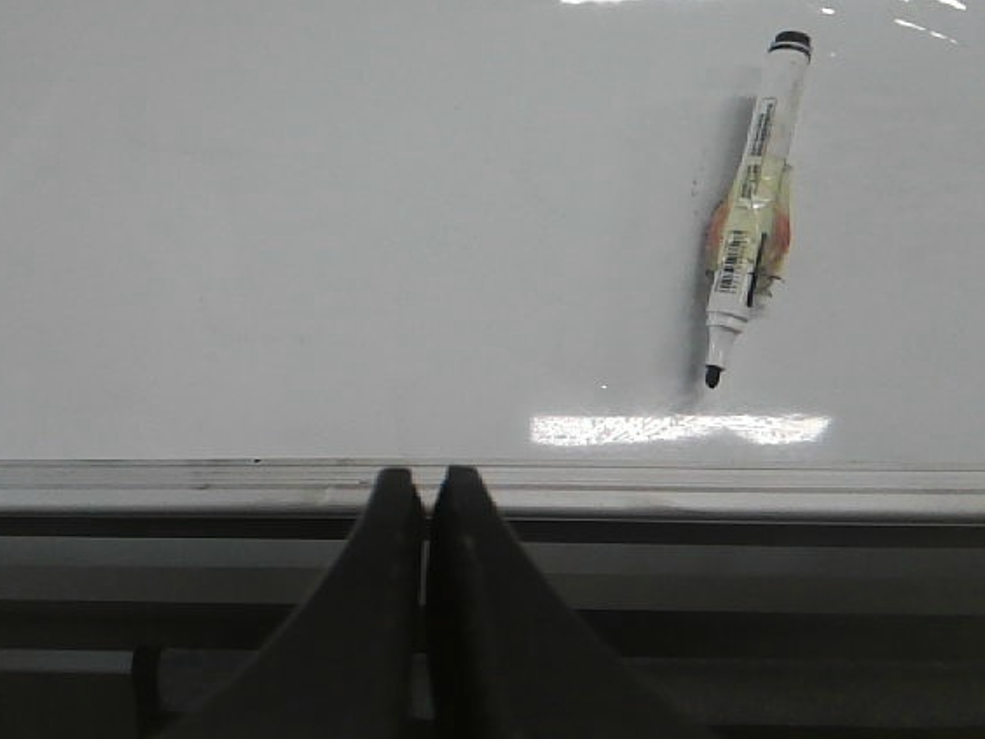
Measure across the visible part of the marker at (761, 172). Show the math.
Physical size ≈ 13.1 cm
Edge pixels: (722, 371), (790, 32)
Size in pixels = √((790 − 722)² + (371 − 32)²) = 346 px
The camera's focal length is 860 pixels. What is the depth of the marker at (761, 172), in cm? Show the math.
Depth = focal length × physical size ÷ size in pixels = 860 × 13.1 ÷ 346 = 32.6 cm
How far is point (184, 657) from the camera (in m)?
0.387
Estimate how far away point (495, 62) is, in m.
0.359
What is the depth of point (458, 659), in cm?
7.8
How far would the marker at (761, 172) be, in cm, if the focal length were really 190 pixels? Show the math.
Depth = focal length × physical size ÷ size in pixels = 190 × 13.1 ÷ 346 = 7.2 cm
